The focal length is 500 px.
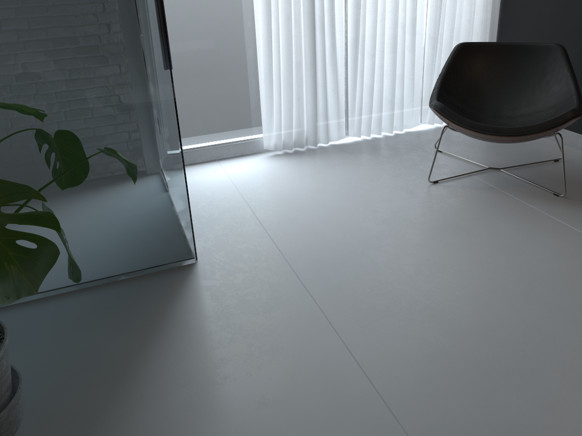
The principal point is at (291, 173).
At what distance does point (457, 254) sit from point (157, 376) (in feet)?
4.25

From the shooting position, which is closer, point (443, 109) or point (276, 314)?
point (276, 314)

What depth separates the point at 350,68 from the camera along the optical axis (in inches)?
133

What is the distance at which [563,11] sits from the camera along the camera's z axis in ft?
10.3

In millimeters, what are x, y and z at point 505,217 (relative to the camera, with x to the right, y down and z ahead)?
(1035, 215, 2422)

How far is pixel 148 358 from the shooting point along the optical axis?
1650mm

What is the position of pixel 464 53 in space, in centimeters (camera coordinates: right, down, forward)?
(105, -73, 306)

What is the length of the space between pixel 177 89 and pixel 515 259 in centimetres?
215

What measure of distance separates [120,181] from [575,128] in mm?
2797

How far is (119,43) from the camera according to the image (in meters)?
1.78

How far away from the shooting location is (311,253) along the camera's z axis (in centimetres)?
220

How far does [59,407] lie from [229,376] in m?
0.50

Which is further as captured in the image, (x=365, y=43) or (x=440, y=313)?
(x=365, y=43)

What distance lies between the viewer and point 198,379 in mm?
1555

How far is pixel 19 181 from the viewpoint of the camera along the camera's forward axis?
182 cm

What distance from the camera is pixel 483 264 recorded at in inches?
81.1

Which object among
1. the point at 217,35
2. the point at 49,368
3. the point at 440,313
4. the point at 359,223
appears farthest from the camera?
the point at 217,35

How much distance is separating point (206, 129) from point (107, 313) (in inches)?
64.7

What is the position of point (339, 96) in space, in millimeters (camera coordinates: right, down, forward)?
(332, -527, 3430)

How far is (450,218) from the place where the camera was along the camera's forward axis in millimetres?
2442

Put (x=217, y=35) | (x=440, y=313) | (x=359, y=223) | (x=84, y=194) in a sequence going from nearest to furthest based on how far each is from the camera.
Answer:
(x=440, y=313) < (x=84, y=194) < (x=359, y=223) < (x=217, y=35)

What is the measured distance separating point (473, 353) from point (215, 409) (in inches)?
32.4

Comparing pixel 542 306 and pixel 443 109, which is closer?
pixel 542 306
